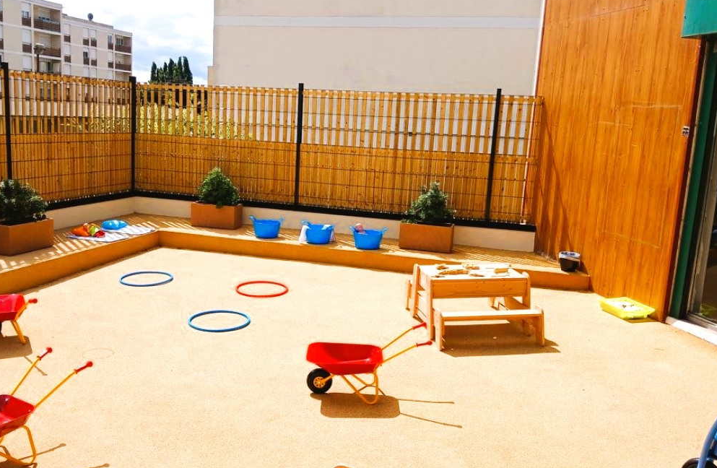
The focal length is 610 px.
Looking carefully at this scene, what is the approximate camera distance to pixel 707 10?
6.68 metres

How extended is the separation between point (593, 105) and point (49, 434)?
8188 mm

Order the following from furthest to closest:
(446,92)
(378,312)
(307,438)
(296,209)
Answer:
(446,92) > (296,209) > (378,312) > (307,438)

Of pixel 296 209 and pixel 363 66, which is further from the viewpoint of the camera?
pixel 363 66

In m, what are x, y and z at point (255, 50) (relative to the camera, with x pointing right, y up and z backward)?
(-3.98, 7.07, -23.48)

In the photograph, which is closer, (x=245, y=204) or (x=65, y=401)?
(x=65, y=401)

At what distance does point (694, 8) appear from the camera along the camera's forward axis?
22.5 ft

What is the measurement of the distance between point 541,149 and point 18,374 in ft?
28.0

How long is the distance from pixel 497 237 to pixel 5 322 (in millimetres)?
7712

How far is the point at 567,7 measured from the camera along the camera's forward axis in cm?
975

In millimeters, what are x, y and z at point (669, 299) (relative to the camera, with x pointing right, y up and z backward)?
(3915, -824, -7806)

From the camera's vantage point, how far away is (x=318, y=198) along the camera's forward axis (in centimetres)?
1174

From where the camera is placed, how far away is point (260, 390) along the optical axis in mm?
5308

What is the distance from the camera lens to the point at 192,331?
6.72 metres

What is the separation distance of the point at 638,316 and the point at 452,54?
48.7ft

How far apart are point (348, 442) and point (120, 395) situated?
78.4 inches

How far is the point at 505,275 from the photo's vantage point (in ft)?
24.6

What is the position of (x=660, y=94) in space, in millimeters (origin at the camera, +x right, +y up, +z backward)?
(3795, 1758, -7817)

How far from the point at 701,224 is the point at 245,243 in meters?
6.83

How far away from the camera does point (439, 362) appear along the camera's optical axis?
246 inches

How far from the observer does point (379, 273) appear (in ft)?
32.5

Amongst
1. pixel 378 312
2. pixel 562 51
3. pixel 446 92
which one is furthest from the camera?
pixel 446 92
